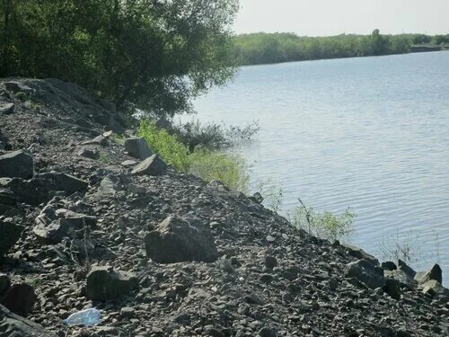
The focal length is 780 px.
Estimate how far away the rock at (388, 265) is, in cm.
1574.2
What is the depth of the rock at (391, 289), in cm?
1249.2
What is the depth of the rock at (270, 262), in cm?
1101.6
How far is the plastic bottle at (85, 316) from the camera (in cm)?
806.2
